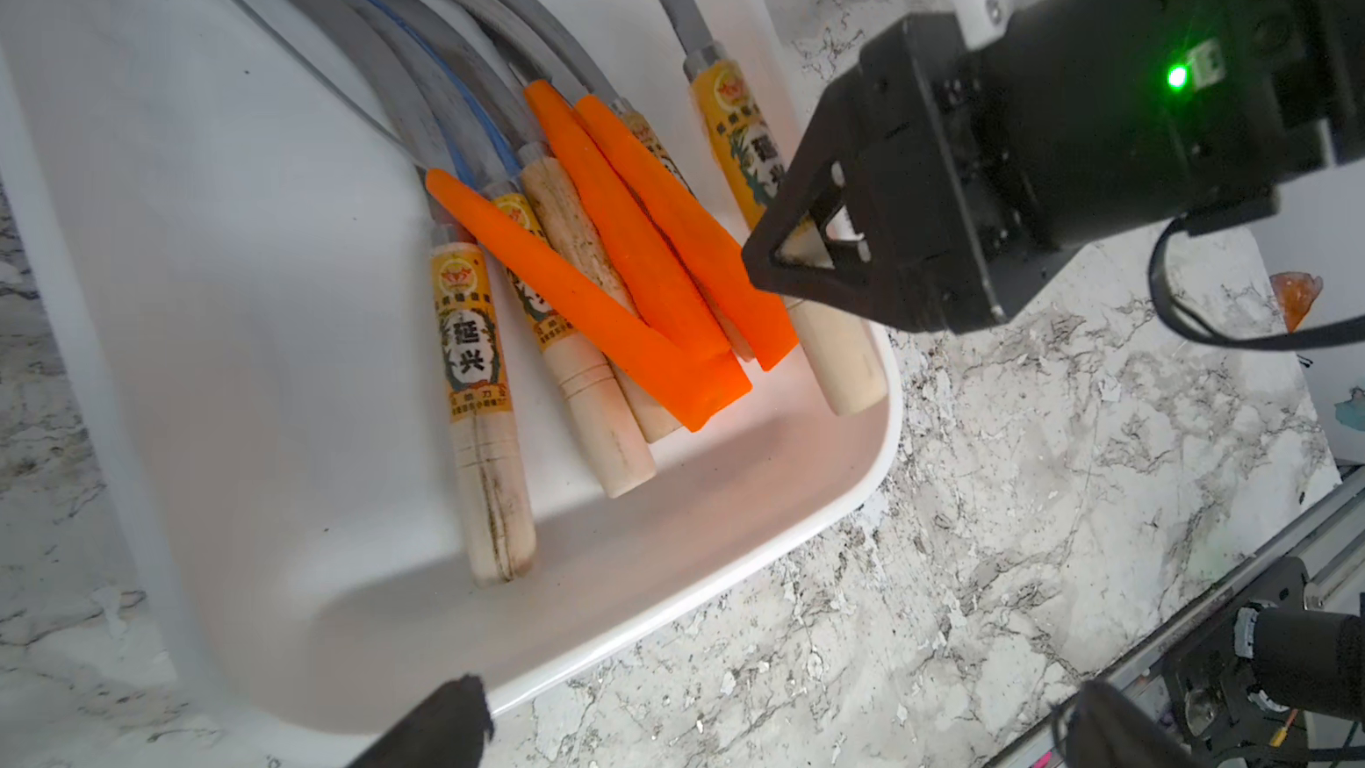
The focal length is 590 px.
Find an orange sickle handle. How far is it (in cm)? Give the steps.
Position in the image: (707, 245)
Opposite edges: (590, 95), (786, 353)
Apparent size = √((786 − 590)² + (353 − 95)²) = 324 px
Real size ≈ 14.5 cm
Depth = focal length × real size / apparent size = 590 × 14.5 / 324 = 26.4 cm
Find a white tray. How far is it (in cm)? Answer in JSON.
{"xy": [226, 223], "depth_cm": 22.4}
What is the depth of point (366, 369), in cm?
23.4
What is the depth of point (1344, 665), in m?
0.373
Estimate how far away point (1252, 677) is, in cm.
41.5
